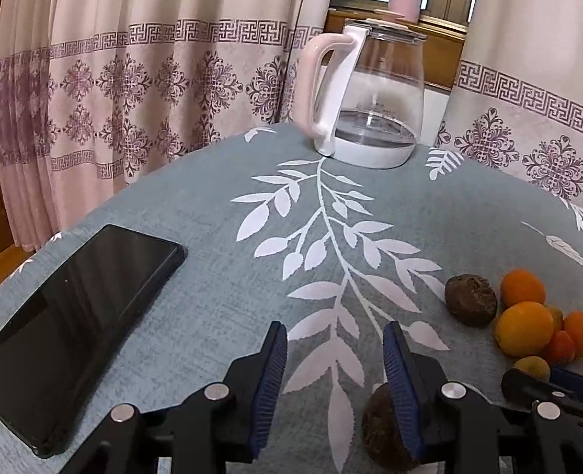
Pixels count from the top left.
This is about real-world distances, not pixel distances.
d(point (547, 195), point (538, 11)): 13.4 in
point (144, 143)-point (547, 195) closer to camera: Point (547, 195)
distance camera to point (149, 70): 24.6 in
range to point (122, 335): 6.1 in
